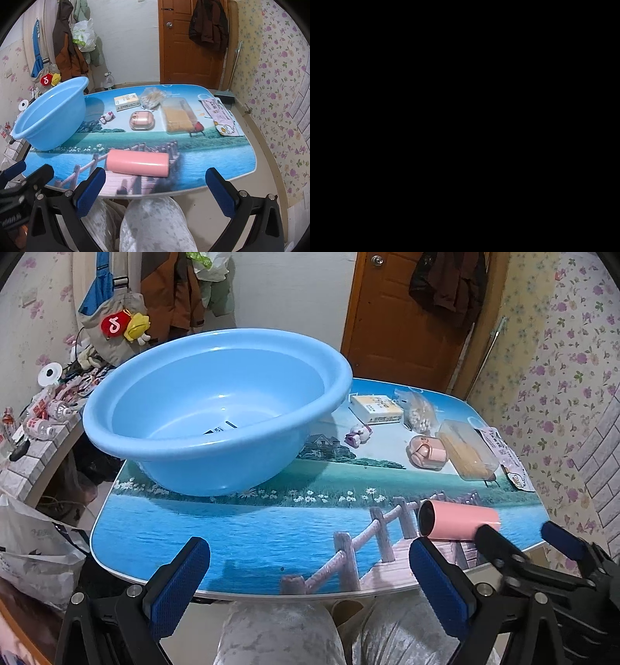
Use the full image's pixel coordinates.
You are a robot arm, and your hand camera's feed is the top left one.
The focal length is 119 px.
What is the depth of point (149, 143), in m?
0.213
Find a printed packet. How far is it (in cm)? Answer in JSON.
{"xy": [220, 115], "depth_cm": 25.1}
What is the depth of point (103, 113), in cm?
28.9
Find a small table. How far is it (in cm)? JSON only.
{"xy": [203, 155], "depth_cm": 19.0}
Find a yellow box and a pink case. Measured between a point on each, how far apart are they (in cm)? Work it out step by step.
Yellow box: at (127, 101), depth ≈ 28.2 cm
Pink case: at (142, 120), depth ≈ 22.2 cm
Offset in the image plane ≈ 7.1 cm
Depth offset = 28.2 - 22.2 = 6.0 cm
Straight-line distance = sqrt(offset in the image plane^2 + depth offset^2) = sqrt(7.1^2 + 6.0^2) = 9.3 cm
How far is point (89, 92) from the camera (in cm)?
137.5
